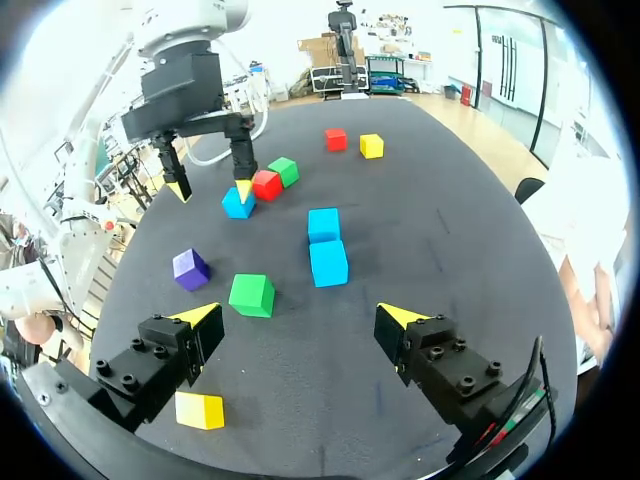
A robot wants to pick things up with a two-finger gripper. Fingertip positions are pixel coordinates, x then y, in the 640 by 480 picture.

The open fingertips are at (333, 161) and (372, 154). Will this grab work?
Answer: No

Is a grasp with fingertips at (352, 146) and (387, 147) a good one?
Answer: Yes

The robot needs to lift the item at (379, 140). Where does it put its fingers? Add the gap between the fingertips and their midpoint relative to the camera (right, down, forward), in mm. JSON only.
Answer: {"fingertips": [[357, 152], [385, 148]], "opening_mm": 52, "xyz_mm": [109, -137, 323]}

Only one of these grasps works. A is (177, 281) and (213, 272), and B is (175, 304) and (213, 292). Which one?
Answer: A

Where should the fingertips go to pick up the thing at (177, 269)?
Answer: [[183, 297], [205, 251]]

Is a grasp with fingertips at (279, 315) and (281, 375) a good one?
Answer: No

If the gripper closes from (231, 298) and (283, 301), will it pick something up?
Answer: Yes

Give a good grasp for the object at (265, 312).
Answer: [[251, 336], [260, 268]]

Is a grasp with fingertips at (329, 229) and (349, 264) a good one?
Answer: No

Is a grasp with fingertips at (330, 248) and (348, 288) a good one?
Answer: Yes

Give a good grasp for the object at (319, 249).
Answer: [[302, 273], [356, 264]]

